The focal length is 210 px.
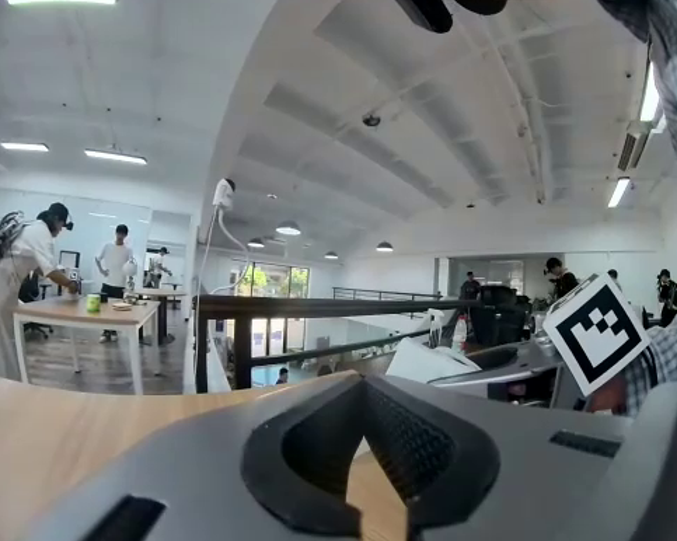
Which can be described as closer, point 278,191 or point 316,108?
point 316,108

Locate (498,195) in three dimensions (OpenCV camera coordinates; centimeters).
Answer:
(381.3, -185.7, 410.8)

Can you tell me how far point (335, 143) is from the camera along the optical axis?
3591 mm

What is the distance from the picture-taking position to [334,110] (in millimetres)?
2859

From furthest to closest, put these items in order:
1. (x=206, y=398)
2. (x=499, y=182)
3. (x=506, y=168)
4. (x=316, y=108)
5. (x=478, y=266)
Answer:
(x=478, y=266) → (x=499, y=182) → (x=506, y=168) → (x=316, y=108) → (x=206, y=398)

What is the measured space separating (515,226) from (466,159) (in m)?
2.377

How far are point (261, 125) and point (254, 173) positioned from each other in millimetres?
1505

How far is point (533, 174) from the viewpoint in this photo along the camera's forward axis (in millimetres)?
2803

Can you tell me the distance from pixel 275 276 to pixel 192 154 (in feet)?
11.368

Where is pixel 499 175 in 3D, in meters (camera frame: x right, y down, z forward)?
(3.361, -2.053, 3.508)

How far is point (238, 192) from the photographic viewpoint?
17.623ft

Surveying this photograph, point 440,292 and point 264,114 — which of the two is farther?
point 440,292

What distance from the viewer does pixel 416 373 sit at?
0.198 m

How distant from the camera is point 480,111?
2.160 meters

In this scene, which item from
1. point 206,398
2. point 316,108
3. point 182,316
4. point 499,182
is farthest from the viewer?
point 182,316

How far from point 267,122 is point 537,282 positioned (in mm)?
6933

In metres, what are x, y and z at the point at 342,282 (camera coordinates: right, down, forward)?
(0.116, 0.345, 6.099)

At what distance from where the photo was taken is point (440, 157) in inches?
139.85

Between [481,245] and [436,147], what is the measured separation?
9.269 ft

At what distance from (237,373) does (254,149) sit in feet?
14.645

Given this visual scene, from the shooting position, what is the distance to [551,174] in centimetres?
267.3

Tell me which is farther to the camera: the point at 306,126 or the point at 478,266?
the point at 478,266

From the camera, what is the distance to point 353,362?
955 millimetres
